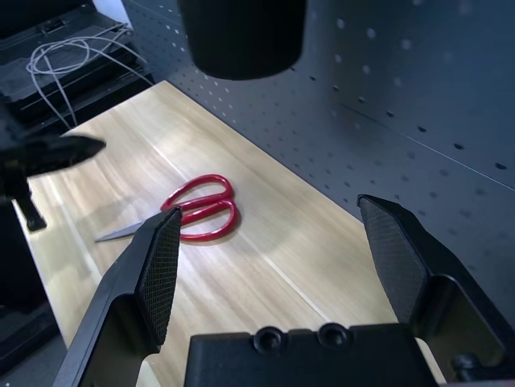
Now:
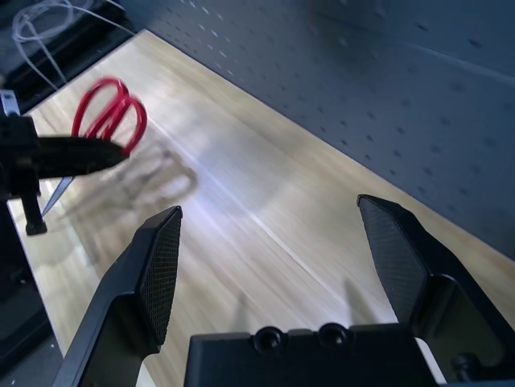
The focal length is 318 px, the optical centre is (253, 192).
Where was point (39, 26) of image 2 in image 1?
[54, 61]
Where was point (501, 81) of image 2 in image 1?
[476, 173]
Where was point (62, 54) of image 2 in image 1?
[72, 88]
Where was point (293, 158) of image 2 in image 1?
[300, 209]
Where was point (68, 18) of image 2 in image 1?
[85, 58]
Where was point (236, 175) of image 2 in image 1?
[250, 220]
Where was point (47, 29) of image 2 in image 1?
[63, 65]
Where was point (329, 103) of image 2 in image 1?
[338, 168]
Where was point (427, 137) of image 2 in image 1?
[419, 205]
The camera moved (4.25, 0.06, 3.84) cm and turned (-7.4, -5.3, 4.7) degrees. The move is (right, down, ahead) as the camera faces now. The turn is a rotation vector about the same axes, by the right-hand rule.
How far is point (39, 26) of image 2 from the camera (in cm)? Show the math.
Match in image 1: (54, 61)
Lens distortion: small
Without the rotation = (54, 61) rotated by (7.4, 5.3, -4.7) degrees = (71, 35)
Disparity in x = 71 - 39 = 32 px
Pixels from centre = 71 - 253 = -182 px
Depth = (focal length × move right - pixels from centre × move ahead) / disparity = (318 × 4.25 - (-182) × 3.84) / 32 = (1351.5 - (-698.88)) / 32 = 2050.38 / 32 = 64.1 cm
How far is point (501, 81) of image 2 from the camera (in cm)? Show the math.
Match in image 1: (476, 173)
Lens distortion: small
Without the rotation = (476, 173) rotated by (7.4, 5.3, -4.7) degrees = (524, 107)
Disparity in y = 107 - 81 = 26 px
Pixels from centre = 107 - 192 = -85 px
Depth = (focal length × move down - pixels from centre × move ahead) / disparity = (318 × 0.06 - (-85) × 3.84) / 26 = (19.08 - (-326.4)) / 26 = 345.48 / 26 = 13.3 cm
